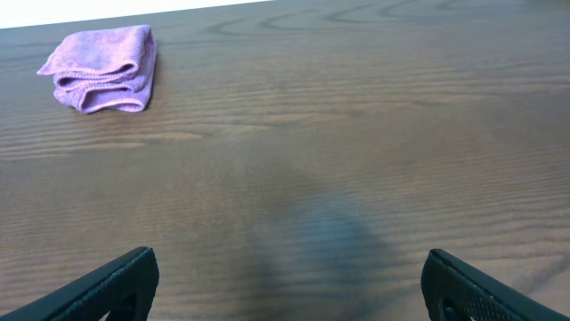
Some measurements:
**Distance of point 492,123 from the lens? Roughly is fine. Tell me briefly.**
About 12 inches from the camera.

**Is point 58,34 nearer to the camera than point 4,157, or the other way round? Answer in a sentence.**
It looks like point 4,157 is nearer.

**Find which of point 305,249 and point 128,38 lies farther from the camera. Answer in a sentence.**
Point 128,38 is further.

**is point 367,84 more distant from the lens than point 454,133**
yes

